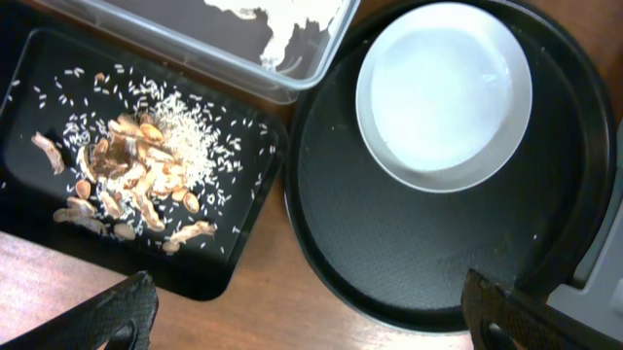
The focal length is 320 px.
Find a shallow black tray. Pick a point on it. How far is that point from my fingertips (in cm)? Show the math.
Where the fingertips would meet: pixel (309, 287), depth ≈ 9.5 cm
Shallow black tray: pixel (46, 48), depth ≈ 28.9 cm
Ahead = object depth - fingertip depth = 28.9 - 9.5 = 19.4 cm
Right of the fingertips ≈ -24.5 cm
Down from the fingertips ≈ -15.2 cm
Distance = √(ahead² + right² + down²) = √(19.4² + (-24.5)² + (-15.2)²) = 34.8 cm
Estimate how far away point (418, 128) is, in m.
0.337
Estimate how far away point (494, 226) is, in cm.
36.0
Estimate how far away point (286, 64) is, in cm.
30.8
